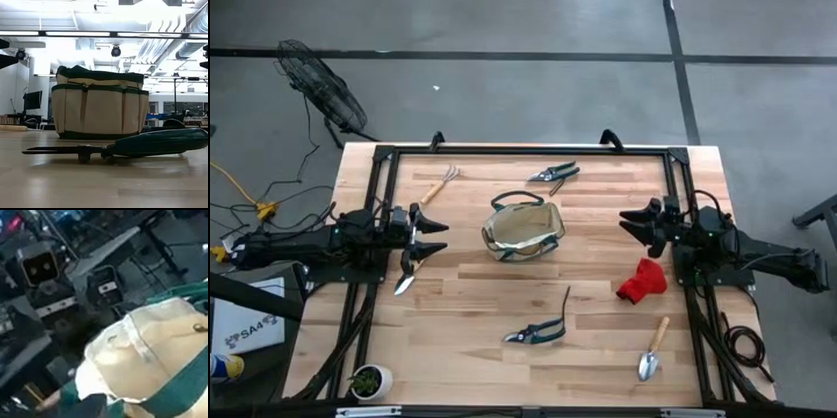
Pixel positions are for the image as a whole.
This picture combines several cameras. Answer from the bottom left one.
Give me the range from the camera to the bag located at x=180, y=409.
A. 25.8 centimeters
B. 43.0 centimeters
A. 25.8 centimeters
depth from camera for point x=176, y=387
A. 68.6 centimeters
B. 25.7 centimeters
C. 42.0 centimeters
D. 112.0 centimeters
B. 25.7 centimeters
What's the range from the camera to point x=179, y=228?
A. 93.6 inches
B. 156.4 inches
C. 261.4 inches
B. 156.4 inches
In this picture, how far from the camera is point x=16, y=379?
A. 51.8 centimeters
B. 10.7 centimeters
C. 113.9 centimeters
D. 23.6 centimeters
C. 113.9 centimeters
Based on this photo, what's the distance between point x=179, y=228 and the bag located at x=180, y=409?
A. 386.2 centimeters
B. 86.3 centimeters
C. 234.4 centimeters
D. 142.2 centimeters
A. 386.2 centimeters
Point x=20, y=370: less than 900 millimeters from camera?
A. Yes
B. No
B. No
